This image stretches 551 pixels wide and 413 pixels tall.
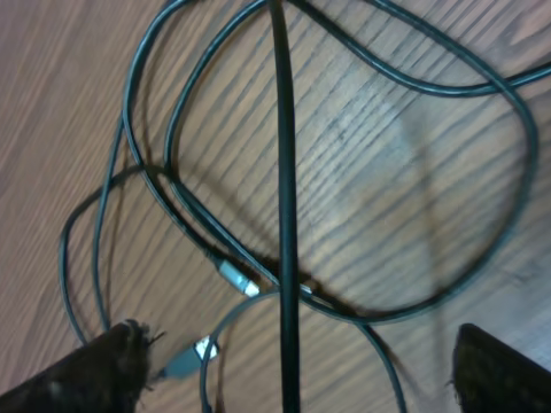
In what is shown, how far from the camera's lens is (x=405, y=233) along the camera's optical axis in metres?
0.178

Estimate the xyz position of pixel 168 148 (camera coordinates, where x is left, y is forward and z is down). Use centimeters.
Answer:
(6.5, 23.3, -3.5)

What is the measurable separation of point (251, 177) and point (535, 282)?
149mm

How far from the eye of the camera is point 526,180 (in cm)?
15.0

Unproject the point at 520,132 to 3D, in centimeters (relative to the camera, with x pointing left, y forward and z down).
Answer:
(-10.4, 14.8, -3.1)

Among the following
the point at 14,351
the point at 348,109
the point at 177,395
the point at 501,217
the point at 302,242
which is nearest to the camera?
the point at 501,217

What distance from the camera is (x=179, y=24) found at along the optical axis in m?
0.216

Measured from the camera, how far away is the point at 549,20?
137mm

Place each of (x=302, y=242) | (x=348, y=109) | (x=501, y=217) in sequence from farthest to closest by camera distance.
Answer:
(x=302, y=242), (x=348, y=109), (x=501, y=217)

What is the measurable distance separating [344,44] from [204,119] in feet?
0.299

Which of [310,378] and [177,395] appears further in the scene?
[177,395]

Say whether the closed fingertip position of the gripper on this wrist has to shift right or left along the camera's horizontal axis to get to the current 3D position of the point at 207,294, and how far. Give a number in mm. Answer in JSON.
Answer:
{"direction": "left", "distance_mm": 51}

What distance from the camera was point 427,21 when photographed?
0.516ft

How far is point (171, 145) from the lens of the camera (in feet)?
0.765

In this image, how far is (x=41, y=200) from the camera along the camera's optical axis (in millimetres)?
303

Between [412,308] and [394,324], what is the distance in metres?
0.014

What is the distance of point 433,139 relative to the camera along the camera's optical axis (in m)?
0.165

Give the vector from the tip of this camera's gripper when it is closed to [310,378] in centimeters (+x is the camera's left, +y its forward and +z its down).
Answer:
(-1.3, 12.4, 6.7)

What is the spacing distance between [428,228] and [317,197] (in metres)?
0.058

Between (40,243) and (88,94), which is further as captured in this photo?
(40,243)

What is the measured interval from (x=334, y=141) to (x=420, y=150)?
0.042 meters

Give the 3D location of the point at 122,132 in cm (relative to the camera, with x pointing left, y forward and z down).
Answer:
(9.9, 25.2, -4.8)

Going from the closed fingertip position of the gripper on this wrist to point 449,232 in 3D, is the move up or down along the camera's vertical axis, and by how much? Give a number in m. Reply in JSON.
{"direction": "up", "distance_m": 0.022}

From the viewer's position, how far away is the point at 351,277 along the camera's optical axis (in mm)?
195

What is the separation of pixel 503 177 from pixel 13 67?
0.334 metres

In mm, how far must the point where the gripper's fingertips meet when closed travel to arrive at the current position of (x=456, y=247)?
108

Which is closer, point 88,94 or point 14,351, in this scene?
point 88,94
